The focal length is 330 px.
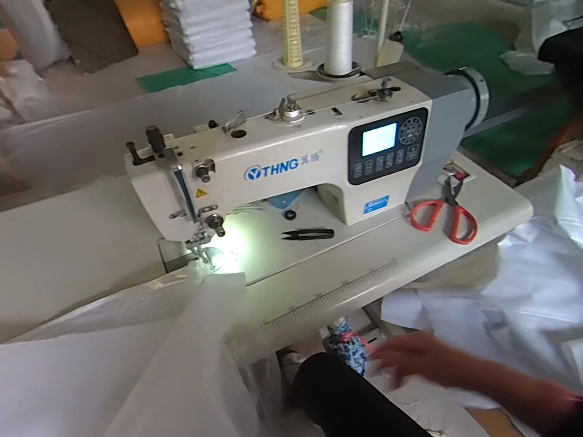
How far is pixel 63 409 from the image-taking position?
439 millimetres

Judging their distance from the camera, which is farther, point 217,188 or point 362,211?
point 362,211

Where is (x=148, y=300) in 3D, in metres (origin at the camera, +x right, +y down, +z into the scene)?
(-0.214, 0.124, 0.509)

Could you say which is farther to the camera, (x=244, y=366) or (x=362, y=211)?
(x=362, y=211)

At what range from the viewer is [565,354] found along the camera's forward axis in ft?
2.127

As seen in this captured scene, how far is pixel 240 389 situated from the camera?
0.483 m

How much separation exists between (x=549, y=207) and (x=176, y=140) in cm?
82.8

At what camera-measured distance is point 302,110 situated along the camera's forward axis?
51.3 cm

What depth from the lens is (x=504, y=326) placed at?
2.420ft

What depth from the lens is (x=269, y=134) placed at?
0.480 metres

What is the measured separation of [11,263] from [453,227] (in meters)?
0.874

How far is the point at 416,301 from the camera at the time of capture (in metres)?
0.909

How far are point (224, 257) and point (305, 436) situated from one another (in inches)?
29.49

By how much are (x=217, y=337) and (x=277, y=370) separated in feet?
0.370

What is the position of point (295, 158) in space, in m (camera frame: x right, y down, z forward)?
(0.007, -0.087, 0.497)

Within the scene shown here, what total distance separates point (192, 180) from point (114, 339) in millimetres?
257

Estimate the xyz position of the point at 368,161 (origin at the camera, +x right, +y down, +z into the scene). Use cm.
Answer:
(12.7, -9.3, 54.8)

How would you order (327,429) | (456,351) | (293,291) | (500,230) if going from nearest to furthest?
(456,351) → (293,291) → (327,429) → (500,230)

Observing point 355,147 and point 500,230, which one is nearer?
point 355,147

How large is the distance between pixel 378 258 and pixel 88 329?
0.475 m

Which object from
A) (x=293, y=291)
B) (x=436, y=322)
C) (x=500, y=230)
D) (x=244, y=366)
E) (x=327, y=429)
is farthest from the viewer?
(x=436, y=322)

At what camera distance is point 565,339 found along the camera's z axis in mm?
671

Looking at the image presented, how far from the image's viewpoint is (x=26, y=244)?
0.722m
